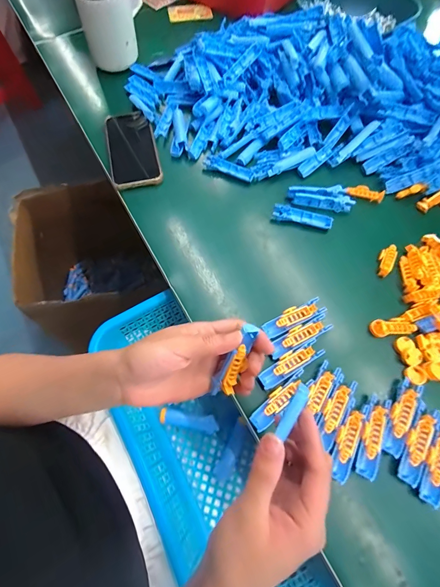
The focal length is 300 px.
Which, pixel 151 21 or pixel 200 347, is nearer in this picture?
pixel 200 347

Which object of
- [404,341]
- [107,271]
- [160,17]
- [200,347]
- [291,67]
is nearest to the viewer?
[200,347]

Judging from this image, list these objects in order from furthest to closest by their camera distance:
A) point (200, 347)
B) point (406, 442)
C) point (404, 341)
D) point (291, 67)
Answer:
point (291, 67), point (404, 341), point (406, 442), point (200, 347)

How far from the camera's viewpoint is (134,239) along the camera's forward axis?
1.082 m

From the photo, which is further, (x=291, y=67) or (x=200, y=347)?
(x=291, y=67)

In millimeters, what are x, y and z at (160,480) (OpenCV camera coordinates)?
(-70, 213, 340)

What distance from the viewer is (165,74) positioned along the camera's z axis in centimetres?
51.0

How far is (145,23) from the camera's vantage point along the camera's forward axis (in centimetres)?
62.3

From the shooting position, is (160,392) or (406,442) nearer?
(160,392)

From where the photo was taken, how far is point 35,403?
29.4cm

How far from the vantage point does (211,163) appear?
44.7 cm

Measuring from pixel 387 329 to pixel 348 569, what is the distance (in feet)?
0.745

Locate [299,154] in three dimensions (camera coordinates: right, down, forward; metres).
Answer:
(0.111, -0.203, 0.446)

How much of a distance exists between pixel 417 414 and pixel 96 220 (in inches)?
38.54

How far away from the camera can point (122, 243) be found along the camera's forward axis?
1.078 metres

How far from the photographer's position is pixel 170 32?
628 mm

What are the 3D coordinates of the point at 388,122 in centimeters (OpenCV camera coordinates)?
(24.2, -25.0, 46.1)

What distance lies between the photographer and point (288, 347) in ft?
1.111

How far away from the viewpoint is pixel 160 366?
0.789 feet

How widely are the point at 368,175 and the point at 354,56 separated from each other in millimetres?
183

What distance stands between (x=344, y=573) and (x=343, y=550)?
0.016 metres

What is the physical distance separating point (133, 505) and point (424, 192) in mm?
533

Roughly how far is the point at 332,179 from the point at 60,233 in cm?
89.5
